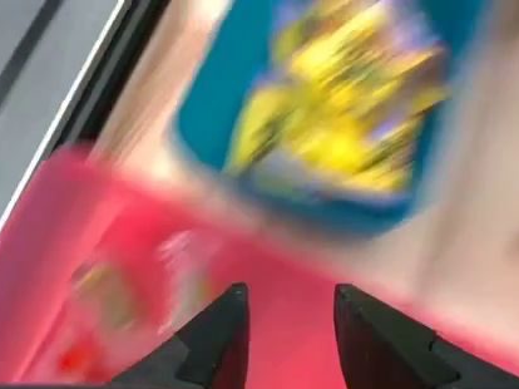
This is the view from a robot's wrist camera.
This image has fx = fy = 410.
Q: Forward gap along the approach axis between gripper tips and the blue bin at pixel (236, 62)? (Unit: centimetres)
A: 16.2
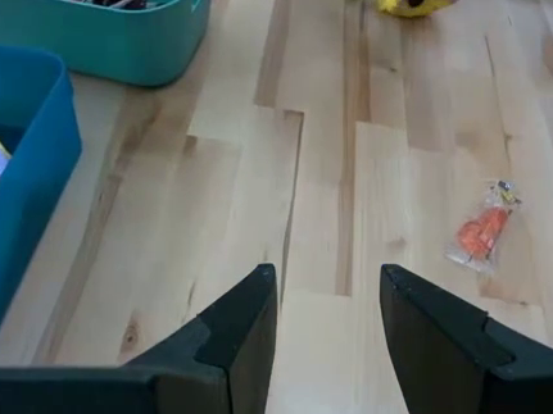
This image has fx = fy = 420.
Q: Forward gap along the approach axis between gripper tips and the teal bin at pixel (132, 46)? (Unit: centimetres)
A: 21.3
